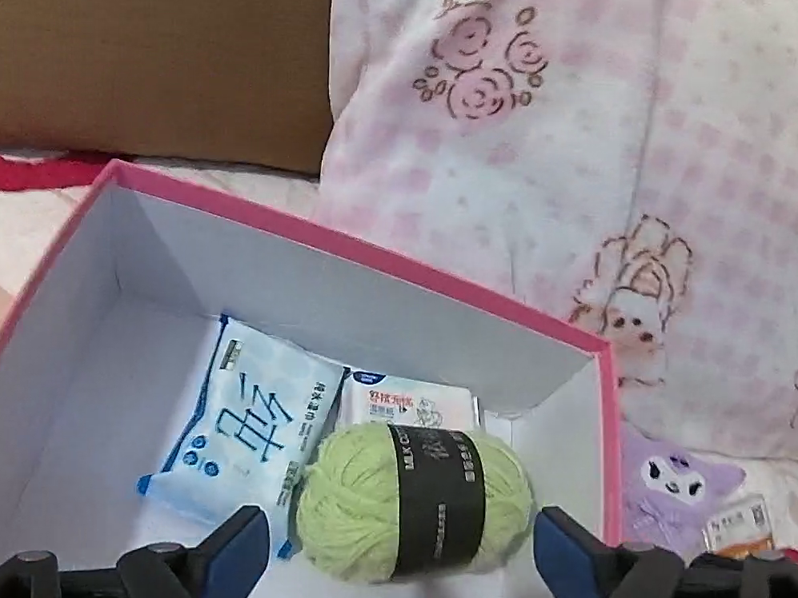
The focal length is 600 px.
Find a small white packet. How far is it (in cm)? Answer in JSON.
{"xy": [409, 405], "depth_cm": 35.4}
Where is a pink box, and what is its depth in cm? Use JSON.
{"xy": [13, 357], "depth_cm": 21.4}
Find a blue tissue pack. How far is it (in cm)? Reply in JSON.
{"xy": [249, 437], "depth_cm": 30.7}
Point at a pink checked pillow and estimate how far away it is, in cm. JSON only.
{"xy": [669, 189], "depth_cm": 34.0}
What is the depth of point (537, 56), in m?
0.286
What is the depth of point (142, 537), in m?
0.283
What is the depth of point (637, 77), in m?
0.291
